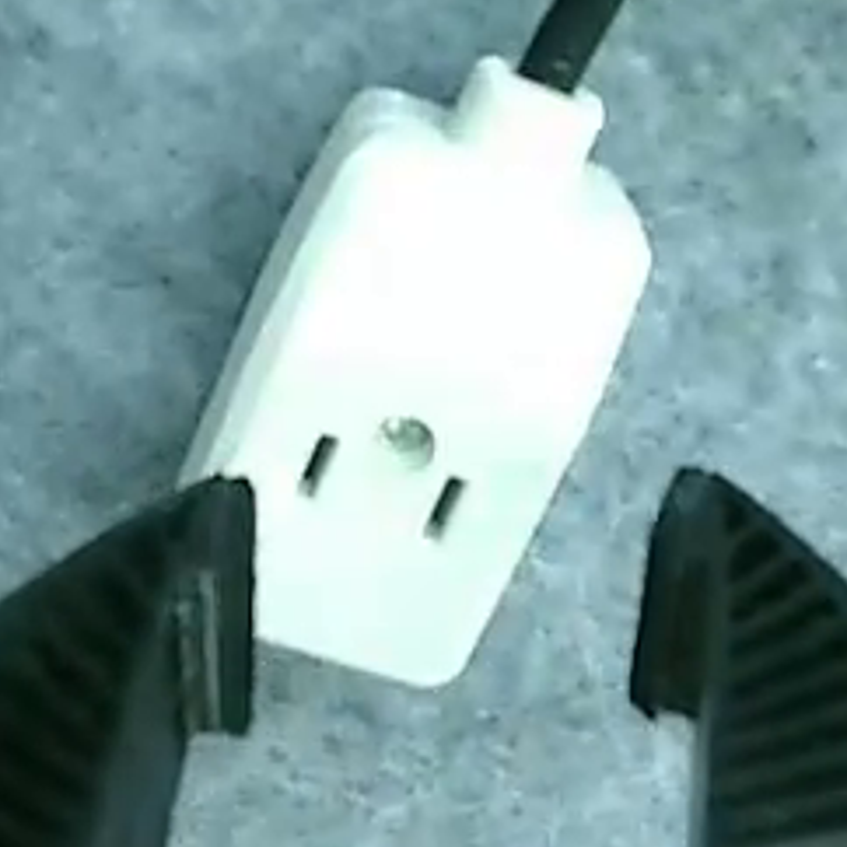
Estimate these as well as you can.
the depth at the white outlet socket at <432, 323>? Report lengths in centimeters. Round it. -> 13 cm
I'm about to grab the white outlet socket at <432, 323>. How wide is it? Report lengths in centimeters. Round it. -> 3 cm
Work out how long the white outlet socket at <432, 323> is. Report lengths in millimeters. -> 56 mm
